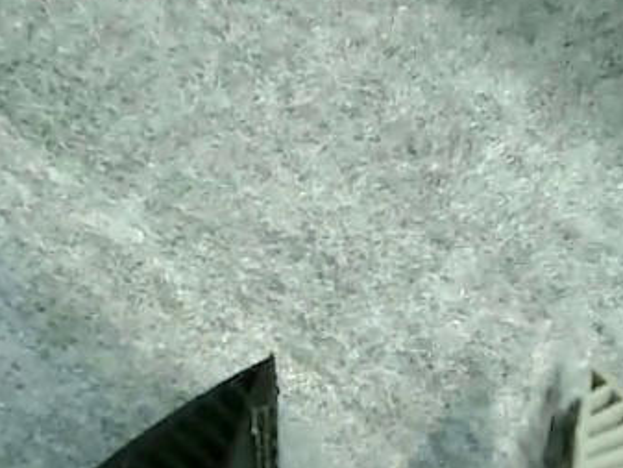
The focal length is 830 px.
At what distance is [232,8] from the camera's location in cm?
13.6

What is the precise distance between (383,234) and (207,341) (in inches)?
1.43

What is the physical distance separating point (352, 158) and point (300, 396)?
44mm

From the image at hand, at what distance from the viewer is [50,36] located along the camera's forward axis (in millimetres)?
135

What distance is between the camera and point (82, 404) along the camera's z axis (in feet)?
0.484

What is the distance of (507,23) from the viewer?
0.140 m

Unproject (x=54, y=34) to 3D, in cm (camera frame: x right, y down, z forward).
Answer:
(-4.1, -3.2, 13.5)

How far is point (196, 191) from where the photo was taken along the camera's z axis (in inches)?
5.58

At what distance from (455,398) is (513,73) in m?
0.059

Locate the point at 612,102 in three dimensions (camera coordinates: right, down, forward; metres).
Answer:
(0.052, -0.023, 0.144)

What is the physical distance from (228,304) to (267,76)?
0.130ft

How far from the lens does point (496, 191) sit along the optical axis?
0.146 metres

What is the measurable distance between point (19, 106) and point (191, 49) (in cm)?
2.9

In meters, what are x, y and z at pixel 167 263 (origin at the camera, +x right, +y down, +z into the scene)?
(-0.025, 0.005, 0.144)

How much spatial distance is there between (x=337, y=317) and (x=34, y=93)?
63 mm

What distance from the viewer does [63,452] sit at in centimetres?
14.9

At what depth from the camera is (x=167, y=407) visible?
0.489ft

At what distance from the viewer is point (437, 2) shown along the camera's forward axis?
5.47 inches
